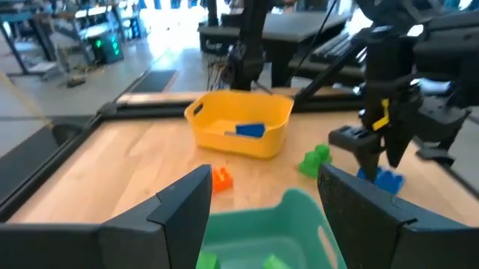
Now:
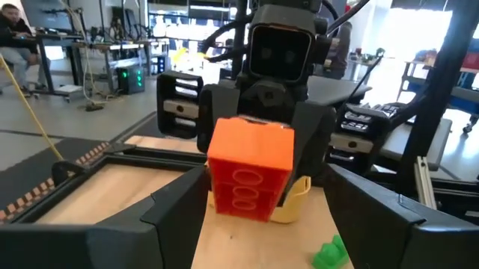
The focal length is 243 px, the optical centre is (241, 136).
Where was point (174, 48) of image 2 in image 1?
[146, 6]
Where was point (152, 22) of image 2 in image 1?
out of view
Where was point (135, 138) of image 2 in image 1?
[124, 97]
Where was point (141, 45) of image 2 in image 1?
[109, 8]
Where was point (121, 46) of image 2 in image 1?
[87, 12]
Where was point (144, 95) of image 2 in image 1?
[124, 63]
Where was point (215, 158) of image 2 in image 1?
moved
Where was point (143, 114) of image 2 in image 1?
[128, 82]
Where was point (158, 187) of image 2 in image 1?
[155, 134]
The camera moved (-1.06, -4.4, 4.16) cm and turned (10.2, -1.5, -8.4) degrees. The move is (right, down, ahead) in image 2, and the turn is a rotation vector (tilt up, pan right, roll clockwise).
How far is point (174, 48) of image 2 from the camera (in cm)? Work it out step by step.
Match in image 1: (146, 6)
Lens distortion: small
With the camera's turn undone = (146, 6) rotated by (-10.2, 1.5, 8.4) degrees = (175, 47)
Shift in x = 175 - 174 = 1 px, too small to triangulate
Depth: about 486.0 cm
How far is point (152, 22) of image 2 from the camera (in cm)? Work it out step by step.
Match in image 1: out of view, so can't triangulate
Depth: about 465.8 cm
